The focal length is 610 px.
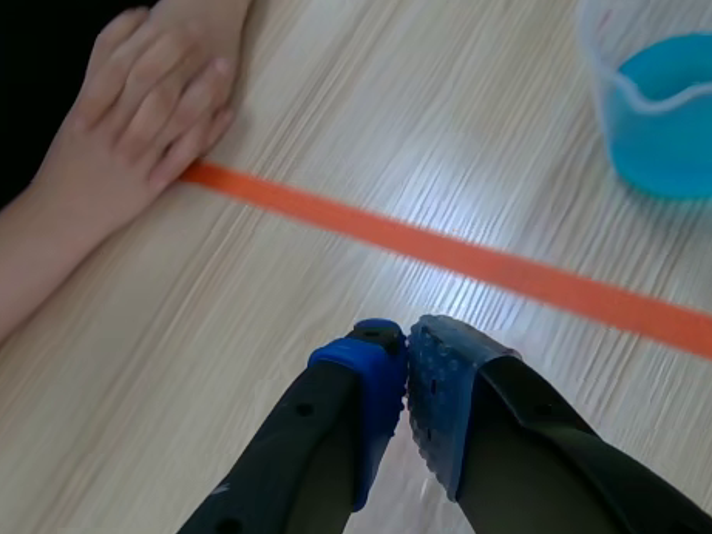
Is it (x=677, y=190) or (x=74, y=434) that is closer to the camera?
(x=677, y=190)

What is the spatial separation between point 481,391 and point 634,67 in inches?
10.55

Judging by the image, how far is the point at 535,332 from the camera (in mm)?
288

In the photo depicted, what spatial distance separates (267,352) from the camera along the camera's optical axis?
345 millimetres

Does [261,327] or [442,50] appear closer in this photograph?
[261,327]

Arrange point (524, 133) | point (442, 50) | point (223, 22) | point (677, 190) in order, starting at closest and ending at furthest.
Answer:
1. point (677, 190)
2. point (524, 133)
3. point (442, 50)
4. point (223, 22)

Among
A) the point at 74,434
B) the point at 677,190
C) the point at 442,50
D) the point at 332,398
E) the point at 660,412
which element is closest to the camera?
the point at 332,398

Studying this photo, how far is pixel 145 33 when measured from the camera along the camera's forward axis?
16.36 inches

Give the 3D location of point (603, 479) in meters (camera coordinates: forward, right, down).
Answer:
(0.068, 0.029, 0.025)

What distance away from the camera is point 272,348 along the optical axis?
345 millimetres

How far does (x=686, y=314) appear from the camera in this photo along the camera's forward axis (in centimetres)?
26.5

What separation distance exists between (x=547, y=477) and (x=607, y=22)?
304 millimetres

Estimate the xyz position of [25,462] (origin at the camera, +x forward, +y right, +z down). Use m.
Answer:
(0.377, -0.211, 0.125)

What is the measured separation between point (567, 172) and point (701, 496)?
0.562 ft

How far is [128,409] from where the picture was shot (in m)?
0.365

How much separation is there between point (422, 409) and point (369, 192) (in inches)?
10.75

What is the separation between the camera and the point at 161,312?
393 millimetres

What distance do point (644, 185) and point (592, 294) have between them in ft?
0.183

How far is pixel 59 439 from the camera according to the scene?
1.232 feet

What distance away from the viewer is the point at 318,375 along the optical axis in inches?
3.77

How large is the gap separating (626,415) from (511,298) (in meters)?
0.078

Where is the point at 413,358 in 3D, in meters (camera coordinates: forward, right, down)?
(0.110, 0.010, 0.017)

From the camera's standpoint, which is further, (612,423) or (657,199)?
(657,199)
